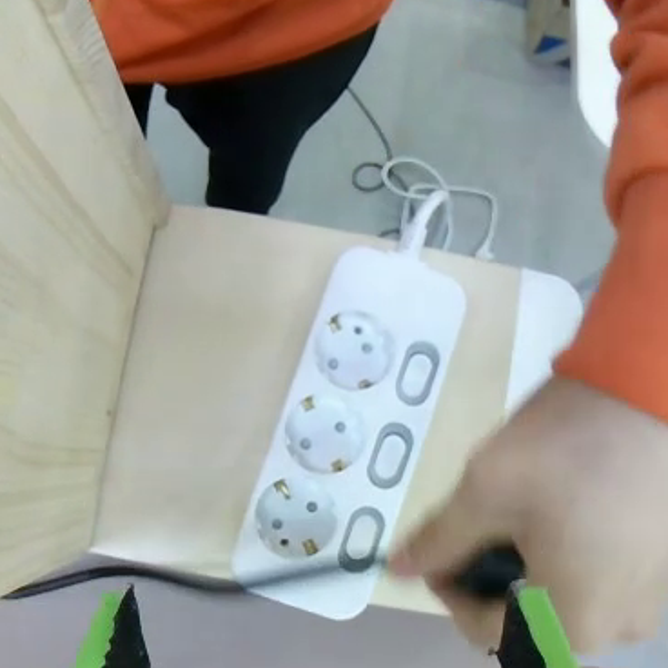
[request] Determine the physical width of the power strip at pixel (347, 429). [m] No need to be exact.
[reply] about 0.07 metres
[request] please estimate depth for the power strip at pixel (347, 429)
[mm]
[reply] about 309 millimetres
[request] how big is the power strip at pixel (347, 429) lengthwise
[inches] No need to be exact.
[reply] about 7 inches
